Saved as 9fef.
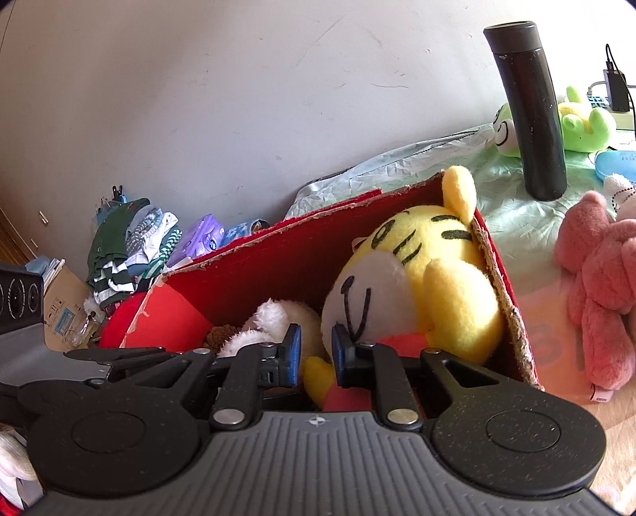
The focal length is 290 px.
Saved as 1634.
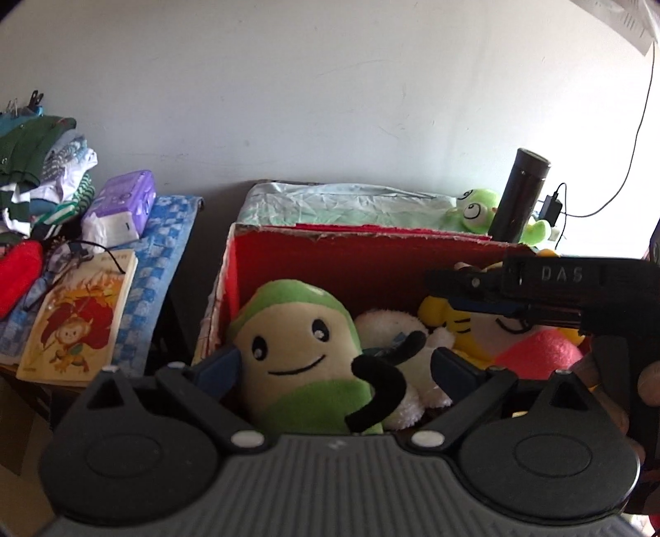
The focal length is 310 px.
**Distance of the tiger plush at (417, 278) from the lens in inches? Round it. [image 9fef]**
5 inches

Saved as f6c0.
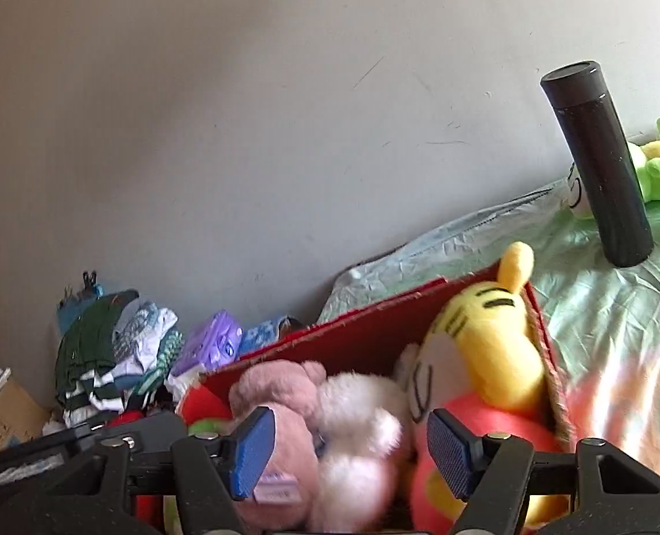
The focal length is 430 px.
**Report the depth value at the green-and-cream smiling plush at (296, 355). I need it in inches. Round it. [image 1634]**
6 inches

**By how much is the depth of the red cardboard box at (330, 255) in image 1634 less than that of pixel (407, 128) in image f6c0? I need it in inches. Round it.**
15 inches

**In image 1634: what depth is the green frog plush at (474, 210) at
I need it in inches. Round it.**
20 inches

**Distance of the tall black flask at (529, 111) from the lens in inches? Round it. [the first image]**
8 inches

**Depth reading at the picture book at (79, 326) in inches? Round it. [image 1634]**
10 inches

